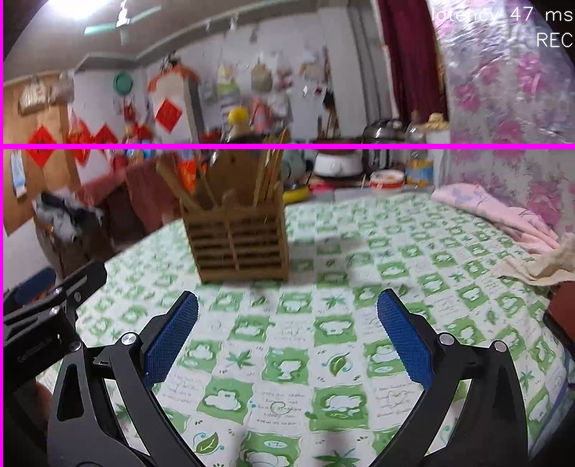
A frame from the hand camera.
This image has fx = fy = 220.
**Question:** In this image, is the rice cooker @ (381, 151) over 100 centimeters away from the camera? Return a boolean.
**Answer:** False

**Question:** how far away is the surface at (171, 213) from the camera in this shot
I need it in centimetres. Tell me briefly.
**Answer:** I'd say 199.6 centimeters.

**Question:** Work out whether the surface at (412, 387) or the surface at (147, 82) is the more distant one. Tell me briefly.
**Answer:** My answer is the surface at (147, 82).

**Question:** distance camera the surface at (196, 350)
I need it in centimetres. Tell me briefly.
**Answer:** Approximately 20.1 centimeters.

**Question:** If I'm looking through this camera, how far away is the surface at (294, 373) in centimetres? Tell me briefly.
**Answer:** Its depth is about 17.0 centimeters.

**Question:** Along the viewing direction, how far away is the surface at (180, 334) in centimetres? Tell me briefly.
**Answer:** Maybe 8.6 centimeters.

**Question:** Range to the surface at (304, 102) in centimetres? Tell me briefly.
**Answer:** It's about 218.0 centimeters away.

